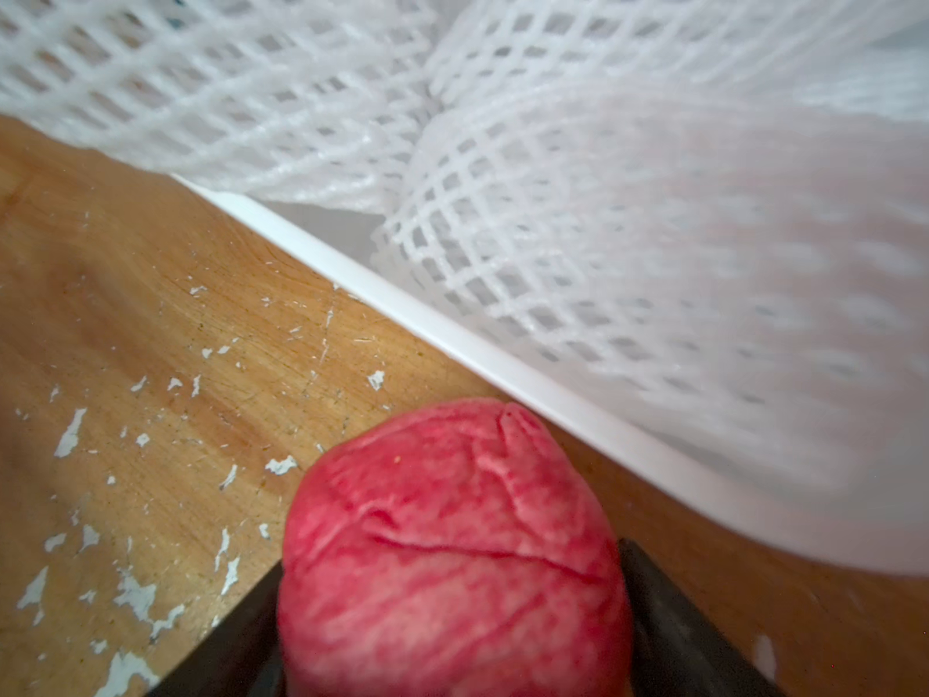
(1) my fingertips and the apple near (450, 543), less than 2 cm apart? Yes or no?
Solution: No.
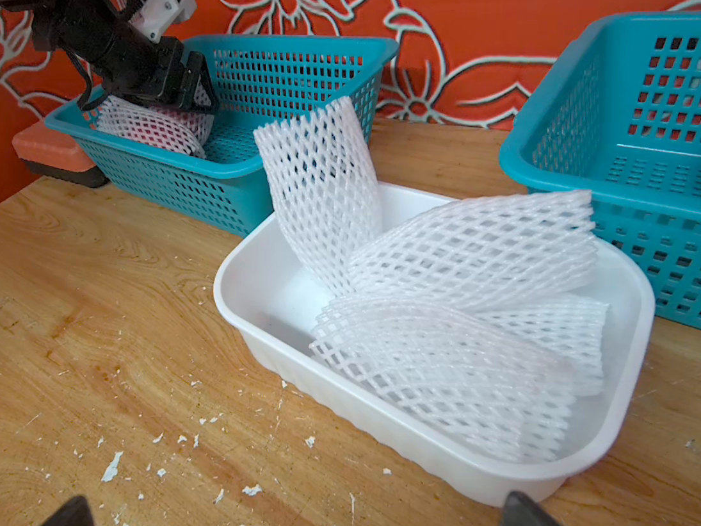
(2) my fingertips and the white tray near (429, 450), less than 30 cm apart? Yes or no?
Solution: Yes.
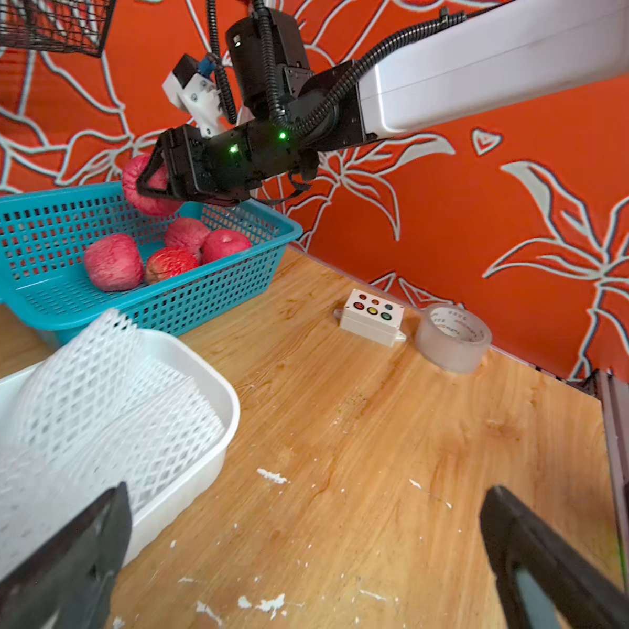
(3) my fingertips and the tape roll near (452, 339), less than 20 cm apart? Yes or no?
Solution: No.
